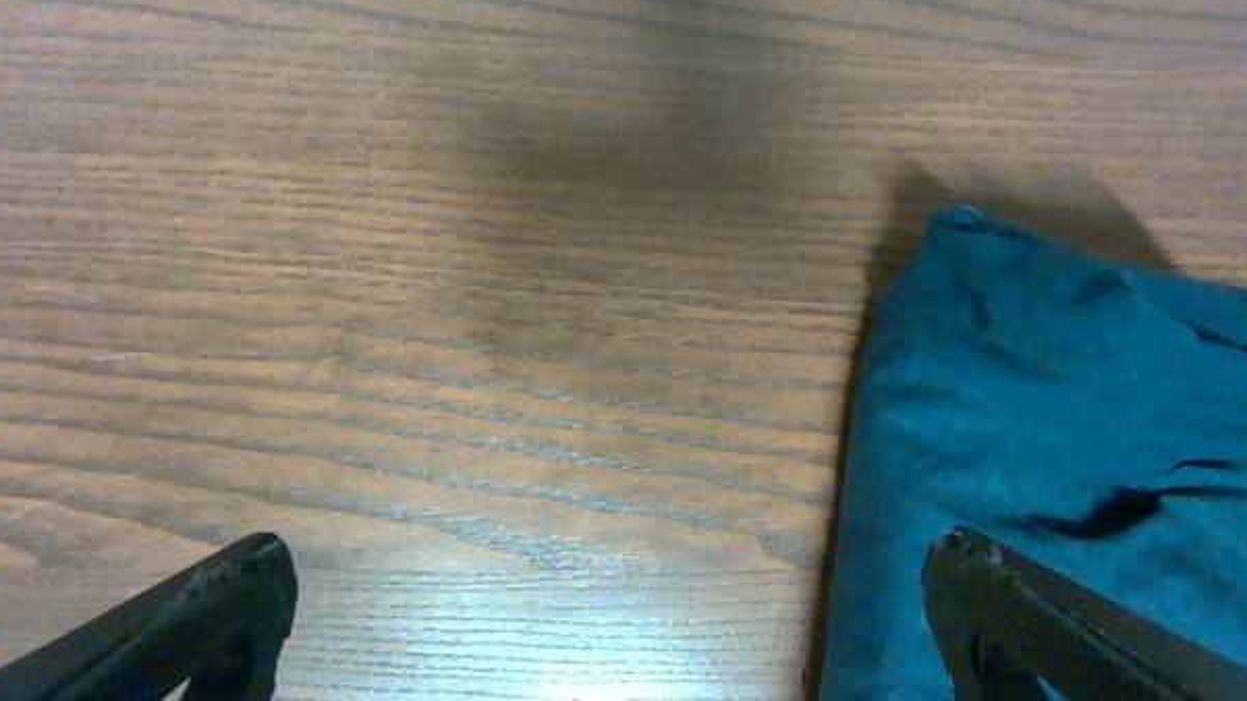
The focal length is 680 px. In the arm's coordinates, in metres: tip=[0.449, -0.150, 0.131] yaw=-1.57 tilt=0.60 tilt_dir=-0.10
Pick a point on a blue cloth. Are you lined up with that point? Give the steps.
Blue cloth: pixel (1069, 368)
Going straight down, the gripper lands at: (579, 483)
Gap right in the picture ≈ 0.137 m
Gap up in the picture ≈ 0.036 m
Picture right, in the arm's axes = (cos(yaw), sin(yaw)) = (cos(-1.57), sin(-1.57)) = (0.001, -1.000)
Picture up, in the arm's axes = (-sin(yaw), cos(yaw)) = (1.000, 0.001)
Move = gap right · picture right + gap up · picture up = 0.137 · (0.001, -1.000) + 0.036 · (1.000, 0.001) = (0.036, -0.137) m
Goal = tip + move = (0.449, -0.150) + (0.036, -0.137) = (0.485, -0.287) m
Distance to move = √(0.036² + (-0.137)²) = 0.142 m
Lined up (within 0.02 m)? 0.142 ≥ 0.02, so no
